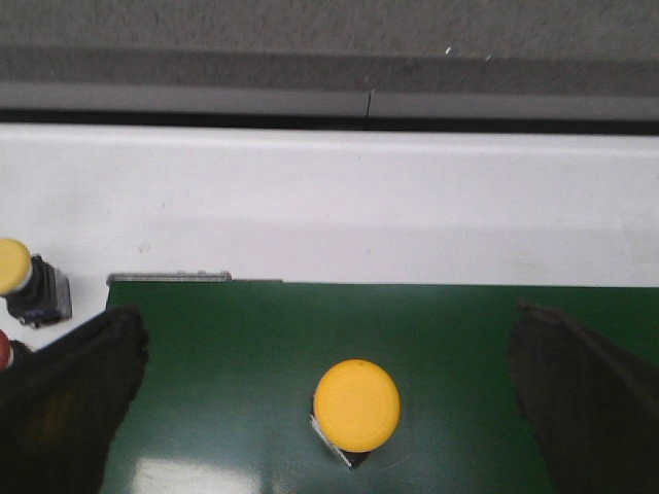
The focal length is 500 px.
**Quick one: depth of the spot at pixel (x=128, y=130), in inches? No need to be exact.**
18 inches

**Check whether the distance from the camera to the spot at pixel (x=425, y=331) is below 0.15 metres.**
no

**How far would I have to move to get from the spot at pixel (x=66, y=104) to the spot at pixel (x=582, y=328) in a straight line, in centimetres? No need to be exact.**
47 centimetres

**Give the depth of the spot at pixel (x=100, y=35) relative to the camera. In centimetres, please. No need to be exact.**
38 centimetres

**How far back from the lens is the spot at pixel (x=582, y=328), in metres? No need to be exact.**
0.08 metres

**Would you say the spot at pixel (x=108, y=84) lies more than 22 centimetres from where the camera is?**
yes

